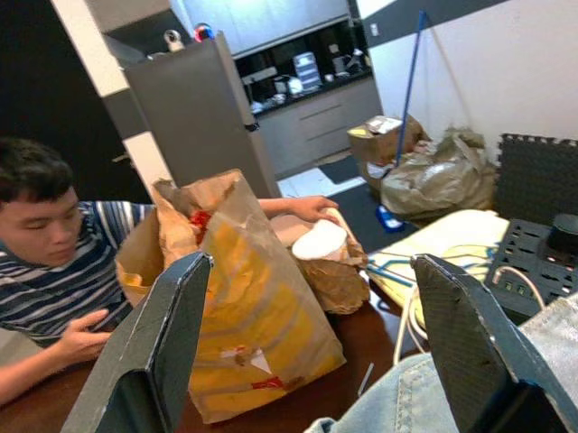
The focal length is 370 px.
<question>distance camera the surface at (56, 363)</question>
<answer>66.8 cm</answer>
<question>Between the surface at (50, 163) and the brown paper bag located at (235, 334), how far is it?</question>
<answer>57.2 cm</answer>
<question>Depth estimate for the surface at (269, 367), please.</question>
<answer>41.7 cm</answer>
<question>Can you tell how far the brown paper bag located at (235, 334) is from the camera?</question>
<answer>36.7 cm</answer>
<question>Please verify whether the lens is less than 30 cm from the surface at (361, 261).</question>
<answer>no</answer>
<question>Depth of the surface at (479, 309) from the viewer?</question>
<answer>7.9 cm</answer>
